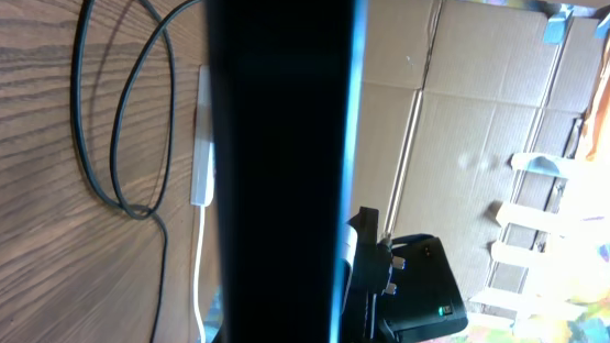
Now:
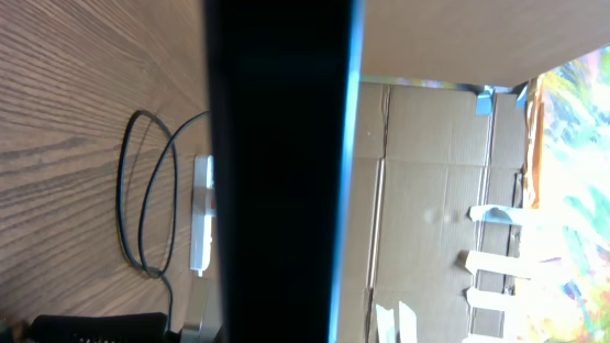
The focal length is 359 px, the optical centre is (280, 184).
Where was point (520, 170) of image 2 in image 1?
[581, 115]
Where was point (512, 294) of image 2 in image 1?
[541, 251]
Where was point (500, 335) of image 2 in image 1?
[519, 291]
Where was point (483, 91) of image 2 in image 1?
[557, 13]
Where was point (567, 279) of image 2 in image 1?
[605, 241]
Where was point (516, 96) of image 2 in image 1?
[597, 21]
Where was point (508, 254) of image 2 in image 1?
[546, 209]
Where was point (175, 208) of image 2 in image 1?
[171, 130]
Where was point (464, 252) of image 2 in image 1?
[497, 203]
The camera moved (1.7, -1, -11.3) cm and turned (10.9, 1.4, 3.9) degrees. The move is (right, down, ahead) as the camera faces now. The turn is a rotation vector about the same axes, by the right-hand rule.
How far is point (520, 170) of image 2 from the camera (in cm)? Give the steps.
Match in image 1: (581, 115)
Lens distortion: small
Without the rotation = (581, 115) rotated by (-10.9, -1.4, -3.9) degrees = (557, 166)
Shift in x = 557 - 520 = 37 px
Pixels from centre = 557 - 280 = 277 px
Depth = (focal length × move right - pixels from centre × move ahead) / shift = (359 × 1.7 - 277 × (-11.3)) / 37 = (610.3 - (-3130.1)) / 37 = 3740.4 / 37 = 101.1 cm
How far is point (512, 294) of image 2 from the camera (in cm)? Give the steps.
Match in image 1: (541, 251)
Lens distortion: small
Without the rotation = (541, 251) rotated by (-10.9, -1.4, -3.9) degrees = (547, 304)
Shift in x = 547 - 512 = 35 px
Pixels from centre = 547 - 280 = 267 px
Depth = (focal length × move right - pixels from centre × move ahead) / shift = (359 × 1.7 - 267 × (-11.3)) / 35 = (610.3 - (-3017.1)) / 35 = 3627.4 / 35 = 103.6 cm
